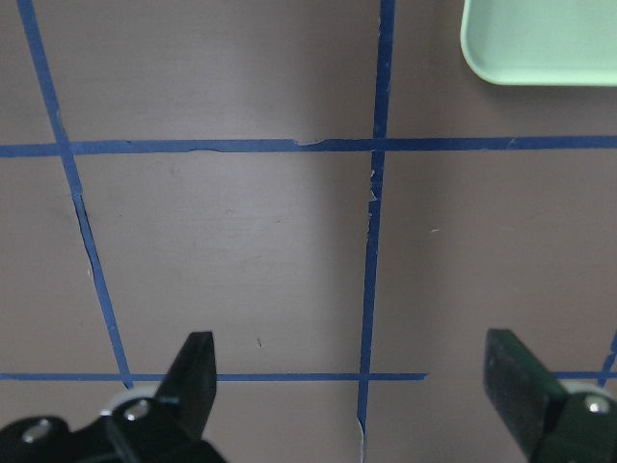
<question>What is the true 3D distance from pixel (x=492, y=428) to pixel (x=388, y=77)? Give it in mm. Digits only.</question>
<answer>385</answer>
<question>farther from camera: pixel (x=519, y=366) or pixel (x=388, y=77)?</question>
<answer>pixel (x=388, y=77)</answer>
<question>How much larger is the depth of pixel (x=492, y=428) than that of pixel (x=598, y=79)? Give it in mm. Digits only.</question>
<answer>175</answer>
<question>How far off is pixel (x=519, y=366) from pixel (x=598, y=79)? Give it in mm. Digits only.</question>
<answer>271</answer>
